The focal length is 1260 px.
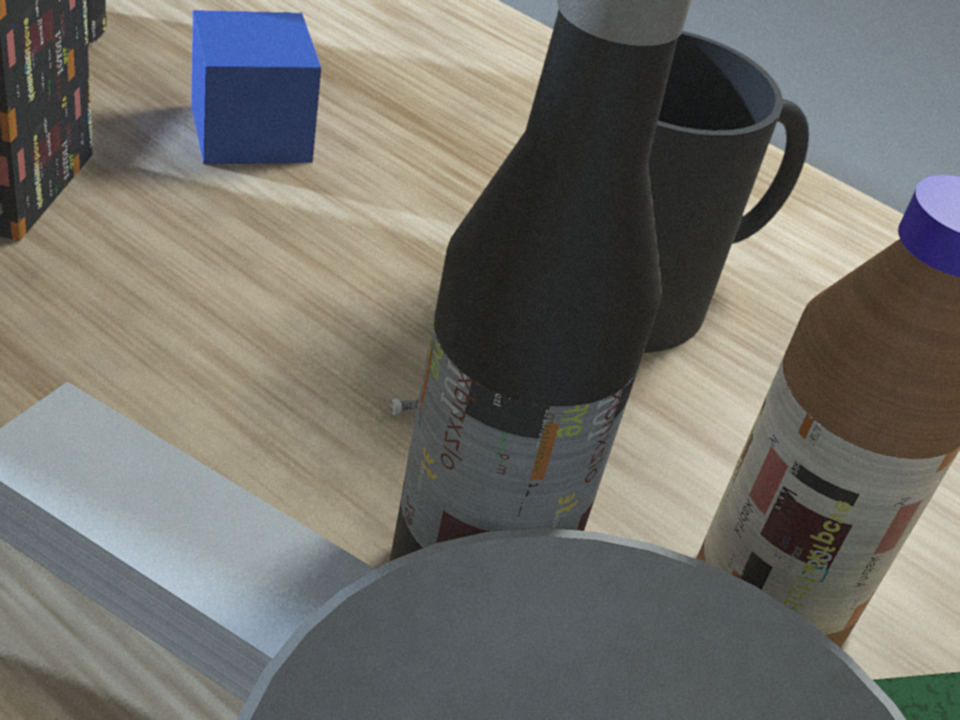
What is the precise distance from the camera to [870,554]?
0.396 metres

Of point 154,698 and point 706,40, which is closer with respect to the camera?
point 154,698

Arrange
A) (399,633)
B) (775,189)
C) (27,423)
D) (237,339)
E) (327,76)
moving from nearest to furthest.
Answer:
(399,633) < (27,423) < (237,339) < (775,189) < (327,76)

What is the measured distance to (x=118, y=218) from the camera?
1.812 ft

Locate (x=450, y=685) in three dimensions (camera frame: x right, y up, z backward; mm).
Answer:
(-9, -96, -374)

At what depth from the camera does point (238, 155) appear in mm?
594

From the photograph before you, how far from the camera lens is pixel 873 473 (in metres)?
0.371

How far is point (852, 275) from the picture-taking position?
0.369 meters

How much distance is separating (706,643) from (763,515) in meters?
0.049

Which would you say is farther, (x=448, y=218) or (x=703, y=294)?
(x=448, y=218)

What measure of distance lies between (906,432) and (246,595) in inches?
7.82

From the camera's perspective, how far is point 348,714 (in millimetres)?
351

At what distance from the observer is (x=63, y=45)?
522 millimetres

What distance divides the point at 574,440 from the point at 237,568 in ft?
0.374

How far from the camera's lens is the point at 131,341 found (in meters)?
0.496

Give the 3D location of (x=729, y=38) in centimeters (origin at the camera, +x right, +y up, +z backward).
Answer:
(44.8, 57.8, -226.9)

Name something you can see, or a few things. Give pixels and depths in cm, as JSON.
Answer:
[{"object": "block", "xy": [254, 87], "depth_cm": 57.2}]

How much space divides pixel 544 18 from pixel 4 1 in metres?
1.828
